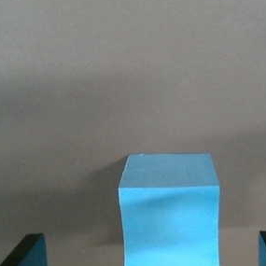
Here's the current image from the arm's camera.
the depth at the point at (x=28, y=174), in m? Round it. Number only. 0.29
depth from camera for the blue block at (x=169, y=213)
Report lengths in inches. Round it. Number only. 8
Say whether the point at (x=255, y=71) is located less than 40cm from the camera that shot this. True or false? true
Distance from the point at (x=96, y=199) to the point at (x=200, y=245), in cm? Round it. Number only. 10
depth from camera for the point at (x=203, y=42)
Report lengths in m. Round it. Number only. 0.25
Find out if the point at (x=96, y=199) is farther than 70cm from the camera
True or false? false
